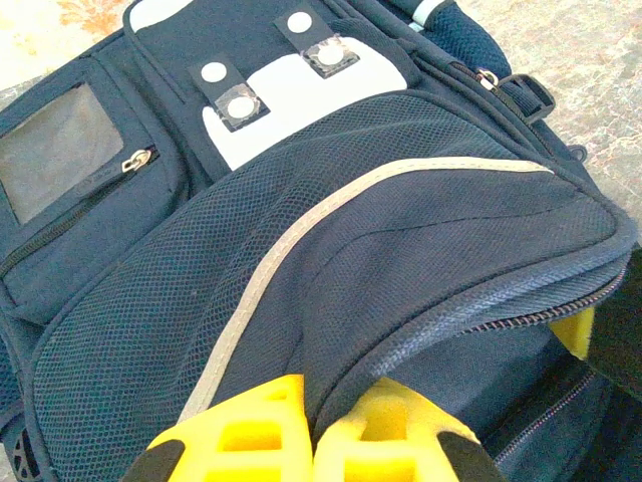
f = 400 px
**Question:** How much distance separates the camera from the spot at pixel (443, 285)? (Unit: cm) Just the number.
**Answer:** 8

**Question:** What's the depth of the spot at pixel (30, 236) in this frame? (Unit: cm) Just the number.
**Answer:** 22

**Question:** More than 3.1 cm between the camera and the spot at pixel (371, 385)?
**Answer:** Yes

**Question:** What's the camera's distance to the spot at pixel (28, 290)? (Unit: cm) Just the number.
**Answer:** 20

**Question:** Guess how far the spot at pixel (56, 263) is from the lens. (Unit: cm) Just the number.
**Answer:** 21

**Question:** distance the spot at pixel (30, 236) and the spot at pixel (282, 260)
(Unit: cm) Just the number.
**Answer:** 18

